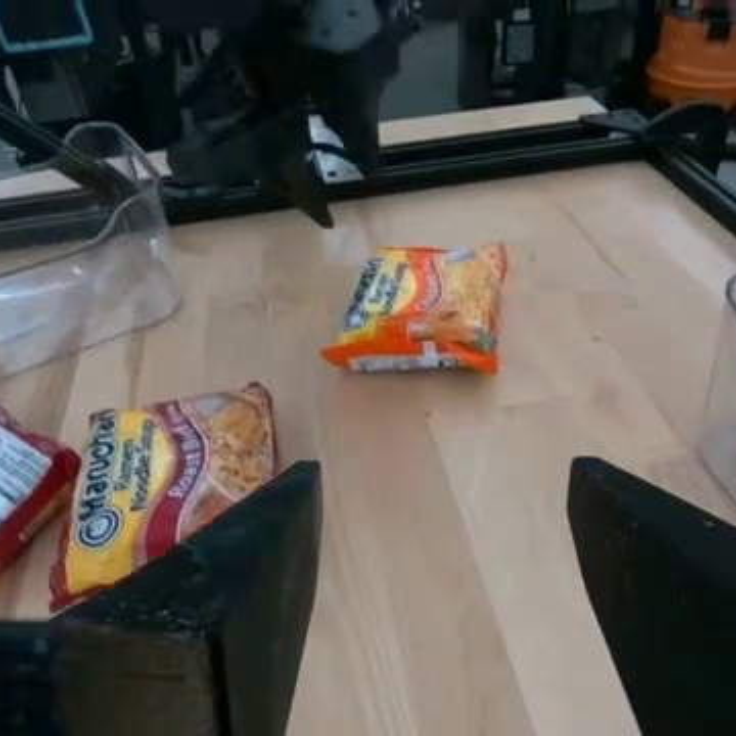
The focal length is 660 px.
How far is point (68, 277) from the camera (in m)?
0.44
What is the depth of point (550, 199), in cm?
61.3
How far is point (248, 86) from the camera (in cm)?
38.0
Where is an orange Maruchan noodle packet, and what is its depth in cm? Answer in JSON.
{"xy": [424, 307], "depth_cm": 44.3}
